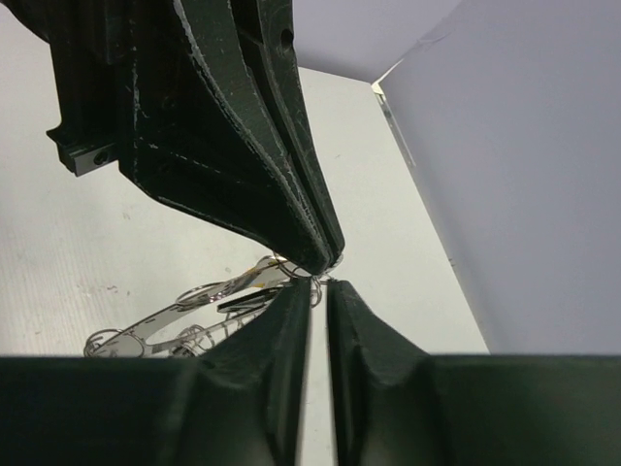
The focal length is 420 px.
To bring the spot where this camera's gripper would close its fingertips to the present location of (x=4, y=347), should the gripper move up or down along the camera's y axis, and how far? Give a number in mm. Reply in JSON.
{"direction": "down", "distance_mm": 76}

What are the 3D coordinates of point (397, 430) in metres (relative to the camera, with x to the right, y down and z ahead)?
(0.009, 0.021, 0.044)

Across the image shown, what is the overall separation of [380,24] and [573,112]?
363 millimetres

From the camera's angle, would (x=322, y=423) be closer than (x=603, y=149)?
Yes

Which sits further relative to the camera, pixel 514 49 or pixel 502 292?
pixel 502 292

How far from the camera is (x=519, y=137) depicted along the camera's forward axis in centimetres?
71.4

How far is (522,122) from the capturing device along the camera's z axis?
2.322ft

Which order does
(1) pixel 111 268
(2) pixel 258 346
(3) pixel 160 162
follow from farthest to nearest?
(1) pixel 111 268
(3) pixel 160 162
(2) pixel 258 346

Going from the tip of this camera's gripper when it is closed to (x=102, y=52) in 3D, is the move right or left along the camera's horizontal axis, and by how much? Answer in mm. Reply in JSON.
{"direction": "left", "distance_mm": 63}

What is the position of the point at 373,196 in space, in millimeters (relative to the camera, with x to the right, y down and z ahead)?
(111, -64, 738)

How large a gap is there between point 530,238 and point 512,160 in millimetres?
139

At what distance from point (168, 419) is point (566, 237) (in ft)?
2.52

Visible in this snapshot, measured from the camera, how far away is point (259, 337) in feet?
0.29

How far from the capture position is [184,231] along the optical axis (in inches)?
19.44

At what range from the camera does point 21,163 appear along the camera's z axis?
422 millimetres

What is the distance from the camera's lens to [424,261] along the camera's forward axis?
0.75 meters

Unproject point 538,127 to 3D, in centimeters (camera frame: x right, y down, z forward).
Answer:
(38.2, -17.7, 68.8)

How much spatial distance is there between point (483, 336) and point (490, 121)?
0.40 m

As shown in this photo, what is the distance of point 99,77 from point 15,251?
0.32 meters

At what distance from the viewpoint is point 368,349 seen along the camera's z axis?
0.260 ft

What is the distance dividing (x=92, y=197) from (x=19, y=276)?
106 millimetres

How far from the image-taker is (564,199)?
0.67 m

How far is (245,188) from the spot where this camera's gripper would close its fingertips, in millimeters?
42

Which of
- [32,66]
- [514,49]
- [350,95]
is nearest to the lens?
[32,66]

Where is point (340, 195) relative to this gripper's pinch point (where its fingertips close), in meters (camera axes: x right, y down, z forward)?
(0.046, -0.079, 0.537)

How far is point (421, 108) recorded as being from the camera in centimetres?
86.1

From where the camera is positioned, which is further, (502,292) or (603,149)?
(502,292)
